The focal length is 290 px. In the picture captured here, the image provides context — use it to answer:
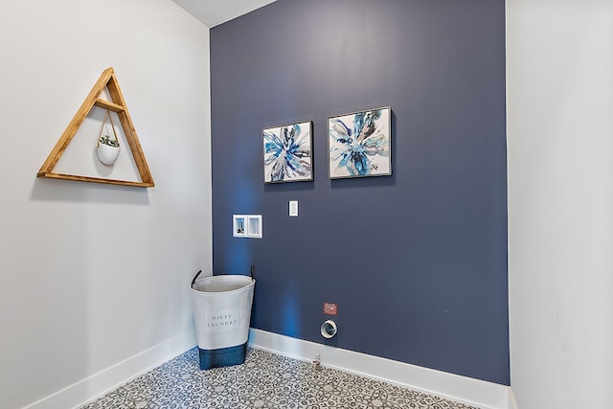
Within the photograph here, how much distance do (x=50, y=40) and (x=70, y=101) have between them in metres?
0.29

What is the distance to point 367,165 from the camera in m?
1.73

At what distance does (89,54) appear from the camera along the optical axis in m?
1.59

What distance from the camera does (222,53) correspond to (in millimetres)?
2340

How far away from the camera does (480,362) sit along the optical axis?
1.46 metres

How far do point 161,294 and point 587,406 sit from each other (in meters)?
2.11

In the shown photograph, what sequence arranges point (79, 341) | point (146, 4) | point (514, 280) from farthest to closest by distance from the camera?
point (146, 4), point (79, 341), point (514, 280)

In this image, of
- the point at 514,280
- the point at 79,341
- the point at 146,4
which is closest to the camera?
the point at 514,280

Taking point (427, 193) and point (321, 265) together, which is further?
point (321, 265)

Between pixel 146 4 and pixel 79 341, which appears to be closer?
pixel 79 341

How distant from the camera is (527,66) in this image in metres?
1.06

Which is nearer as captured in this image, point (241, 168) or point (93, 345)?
point (93, 345)

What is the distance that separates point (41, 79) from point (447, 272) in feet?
7.51

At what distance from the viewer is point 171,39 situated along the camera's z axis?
208cm

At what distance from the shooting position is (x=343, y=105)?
6.02 ft

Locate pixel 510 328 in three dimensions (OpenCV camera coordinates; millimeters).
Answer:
(996, 605, 1395)

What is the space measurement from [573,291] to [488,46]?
131 cm

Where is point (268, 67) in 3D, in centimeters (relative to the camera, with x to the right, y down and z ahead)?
(-28, -102, 213)

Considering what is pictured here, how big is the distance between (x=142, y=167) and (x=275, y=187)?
34.2 inches

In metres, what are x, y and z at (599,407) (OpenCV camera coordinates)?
(0.55, 0.38, 0.54)

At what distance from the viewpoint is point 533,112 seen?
1005mm

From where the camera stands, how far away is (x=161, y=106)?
2.00m

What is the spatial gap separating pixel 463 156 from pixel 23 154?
2.16 metres
